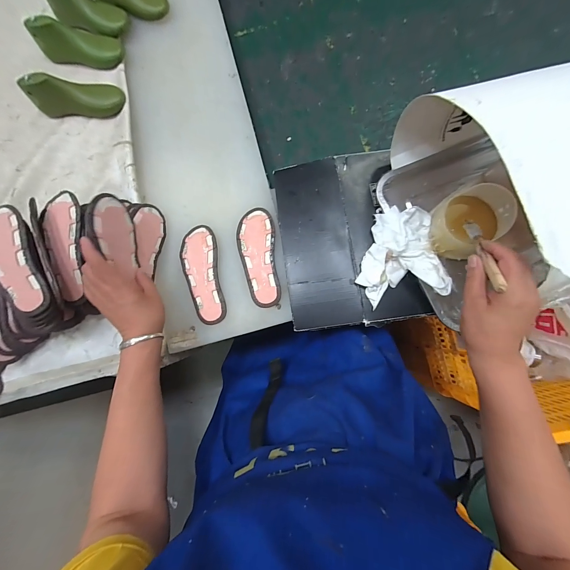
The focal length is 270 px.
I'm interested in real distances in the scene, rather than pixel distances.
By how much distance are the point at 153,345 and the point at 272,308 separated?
0.192 m

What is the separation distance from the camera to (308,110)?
590 millimetres

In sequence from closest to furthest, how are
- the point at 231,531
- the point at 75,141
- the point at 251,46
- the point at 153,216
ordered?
the point at 231,531
the point at 153,216
the point at 75,141
the point at 251,46

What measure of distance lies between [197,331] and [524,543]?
1.589 feet

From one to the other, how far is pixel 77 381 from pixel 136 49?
0.686 meters

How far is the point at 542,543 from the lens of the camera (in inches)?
10.83

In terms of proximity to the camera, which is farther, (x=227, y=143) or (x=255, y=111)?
(x=255, y=111)

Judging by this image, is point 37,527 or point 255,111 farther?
point 37,527

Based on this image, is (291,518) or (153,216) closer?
(291,518)

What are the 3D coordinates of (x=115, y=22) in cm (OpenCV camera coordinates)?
(-35.8, -55.6, 58.0)

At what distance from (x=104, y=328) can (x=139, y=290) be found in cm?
17.4

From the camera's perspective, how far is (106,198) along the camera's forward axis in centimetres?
39.3

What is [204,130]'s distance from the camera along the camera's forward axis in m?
0.541

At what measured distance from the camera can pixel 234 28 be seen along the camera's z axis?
63.6cm

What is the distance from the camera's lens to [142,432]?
0.342 metres

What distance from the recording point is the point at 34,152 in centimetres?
55.9

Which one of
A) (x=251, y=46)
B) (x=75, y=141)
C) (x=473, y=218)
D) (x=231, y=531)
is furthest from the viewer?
(x=251, y=46)

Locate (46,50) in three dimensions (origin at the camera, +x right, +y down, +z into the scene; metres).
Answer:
(-0.483, -0.476, 0.556)

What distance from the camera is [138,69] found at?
0.577 metres

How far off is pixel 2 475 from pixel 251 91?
3.431 ft

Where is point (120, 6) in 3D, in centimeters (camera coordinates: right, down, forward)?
(-35.3, -59.6, 58.8)

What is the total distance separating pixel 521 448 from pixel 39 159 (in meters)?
0.898

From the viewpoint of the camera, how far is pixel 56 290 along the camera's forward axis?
1.370 feet
